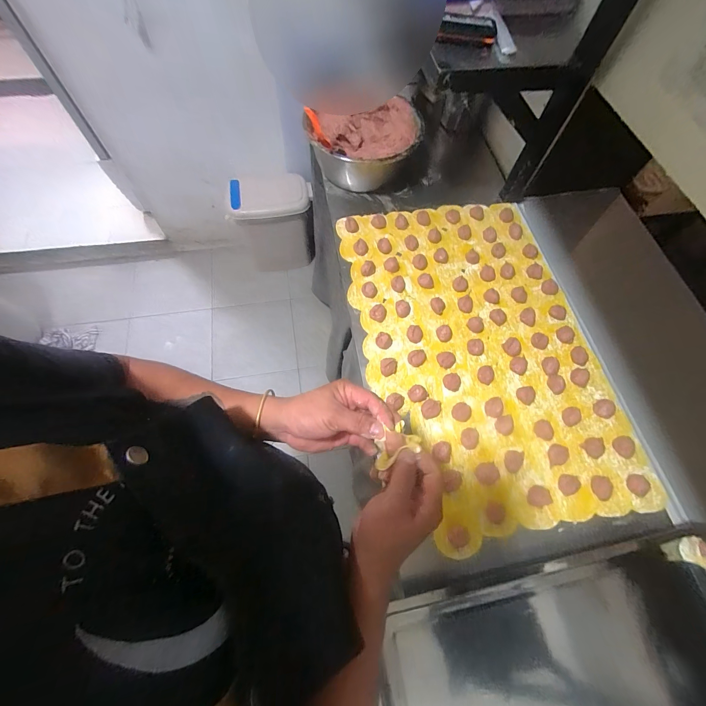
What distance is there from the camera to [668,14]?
51.4cm

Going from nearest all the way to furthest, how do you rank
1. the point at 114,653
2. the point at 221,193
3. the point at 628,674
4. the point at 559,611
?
the point at 114,653, the point at 628,674, the point at 559,611, the point at 221,193

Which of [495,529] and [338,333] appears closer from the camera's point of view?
[495,529]

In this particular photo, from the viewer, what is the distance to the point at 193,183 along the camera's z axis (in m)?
1.399

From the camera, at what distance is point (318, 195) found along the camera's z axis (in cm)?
118.9

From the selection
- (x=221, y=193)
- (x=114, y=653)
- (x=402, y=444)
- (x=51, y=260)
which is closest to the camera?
(x=114, y=653)

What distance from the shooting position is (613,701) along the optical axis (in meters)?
0.715

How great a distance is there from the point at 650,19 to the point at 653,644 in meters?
1.306

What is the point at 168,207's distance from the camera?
1502 mm

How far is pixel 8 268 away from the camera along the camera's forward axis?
1540mm

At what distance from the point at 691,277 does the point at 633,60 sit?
77.8 centimetres

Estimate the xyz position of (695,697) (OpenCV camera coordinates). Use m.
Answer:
(0.712, 0.717, 0.652)

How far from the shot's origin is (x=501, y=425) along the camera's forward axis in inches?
23.01

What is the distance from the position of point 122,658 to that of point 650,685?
1128 mm

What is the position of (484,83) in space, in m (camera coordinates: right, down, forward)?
(0.240, -0.493, 0.573)

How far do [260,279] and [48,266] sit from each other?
1.057 meters

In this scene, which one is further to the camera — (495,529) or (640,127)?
(640,127)

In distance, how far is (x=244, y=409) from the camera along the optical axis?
1.255ft

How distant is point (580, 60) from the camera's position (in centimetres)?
58.4

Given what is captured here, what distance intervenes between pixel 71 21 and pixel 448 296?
1.463 metres

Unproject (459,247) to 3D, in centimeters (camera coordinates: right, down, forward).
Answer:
(26.2, -25.8, 76.7)

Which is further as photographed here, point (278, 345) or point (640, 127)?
point (278, 345)

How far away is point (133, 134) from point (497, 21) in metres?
1.391
